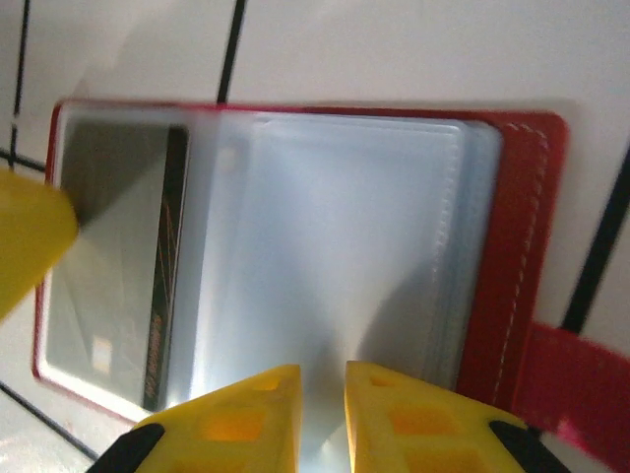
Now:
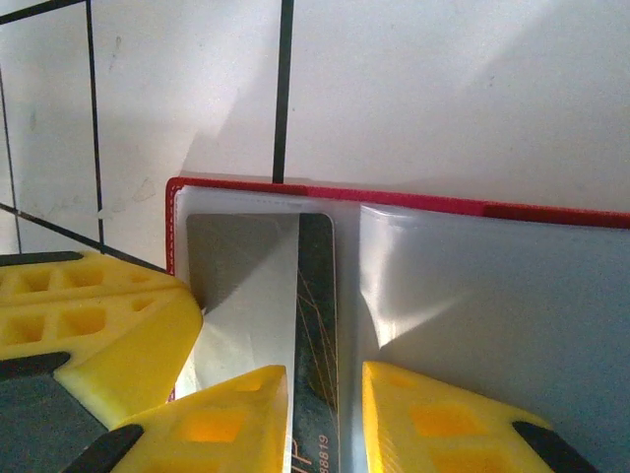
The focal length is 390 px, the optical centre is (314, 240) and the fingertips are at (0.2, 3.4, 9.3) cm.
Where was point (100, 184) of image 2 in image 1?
[21, 87]
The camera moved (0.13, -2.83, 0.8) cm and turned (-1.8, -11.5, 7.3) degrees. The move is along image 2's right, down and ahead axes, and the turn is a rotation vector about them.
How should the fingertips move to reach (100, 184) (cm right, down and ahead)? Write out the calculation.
In image 1: (21, 87)
Lens distortion: small
With the camera's turn undone = (21, 87) rotated by (1.8, 11.5, -7.3) degrees = (111, 122)
Disparity in y = 122 - 184 = -62 px
Pixels from centre = 122 - 240 = -118 px
Depth = (focal length · move down - pixels from centre · move ahead) / disparity = (390 · (-2.83) - (-118) · 0.8) / (-62) = (-1103.7 - (-94.4)) / (-62) = -1009.3 / (-62) = 16.3 cm
Right of the camera = (x - centre x) · depth / focal length = (100 - 314) · 16.3 / 390 = -8.9 cm
Down from the camera = (y - centre y) · depth / focal length = (184 - 240) · 16.3 / 390 = -2.3 cm
From the fingertips = (right, down, depth) - fingertips = (-8.9, -2.3, 16.3) - (0.2, 3.4, 9.3) = (-9.1, -5.7, 7.0) cm
Is that point where the fingertips would close? no
